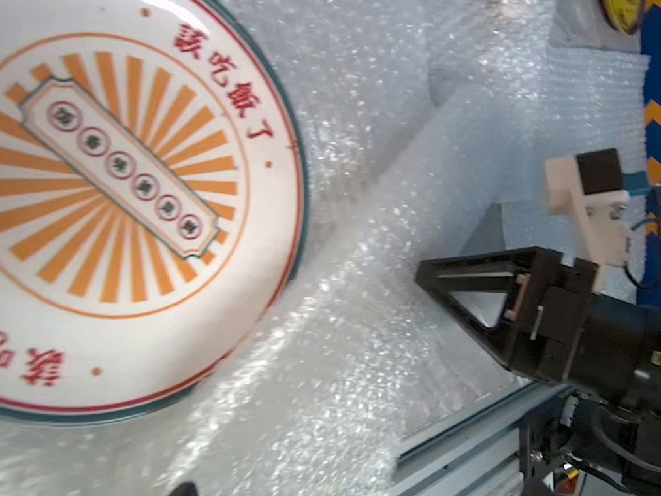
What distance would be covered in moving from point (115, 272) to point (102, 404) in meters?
0.053

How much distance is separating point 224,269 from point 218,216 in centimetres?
2.5

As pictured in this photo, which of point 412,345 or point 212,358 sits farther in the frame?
point 412,345

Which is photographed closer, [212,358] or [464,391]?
[212,358]

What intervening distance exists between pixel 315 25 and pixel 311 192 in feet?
0.304

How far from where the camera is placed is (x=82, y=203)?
192mm

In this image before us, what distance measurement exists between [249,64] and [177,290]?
0.361 ft

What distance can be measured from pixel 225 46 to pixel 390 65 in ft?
0.399

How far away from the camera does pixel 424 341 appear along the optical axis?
1.061 feet

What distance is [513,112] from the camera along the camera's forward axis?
38.2 centimetres

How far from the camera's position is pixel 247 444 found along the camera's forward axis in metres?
0.234

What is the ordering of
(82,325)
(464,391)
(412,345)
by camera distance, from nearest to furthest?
(82,325) → (412,345) → (464,391)

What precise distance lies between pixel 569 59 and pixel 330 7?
0.323m

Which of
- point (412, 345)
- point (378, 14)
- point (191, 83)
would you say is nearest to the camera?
point (191, 83)

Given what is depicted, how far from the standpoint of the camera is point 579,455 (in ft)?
1.475

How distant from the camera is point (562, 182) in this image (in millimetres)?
266

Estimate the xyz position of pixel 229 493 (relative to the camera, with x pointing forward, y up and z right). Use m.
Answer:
(0.231, -0.120, -0.052)

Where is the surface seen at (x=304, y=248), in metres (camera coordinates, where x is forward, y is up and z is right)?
(0.256, 0.000, -0.014)

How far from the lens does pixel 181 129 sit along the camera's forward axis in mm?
214

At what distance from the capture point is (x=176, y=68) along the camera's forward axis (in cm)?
21.0

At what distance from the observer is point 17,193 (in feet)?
0.588

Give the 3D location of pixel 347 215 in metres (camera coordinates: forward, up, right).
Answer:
(0.277, 0.019, 0.012)

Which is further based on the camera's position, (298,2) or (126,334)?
(298,2)
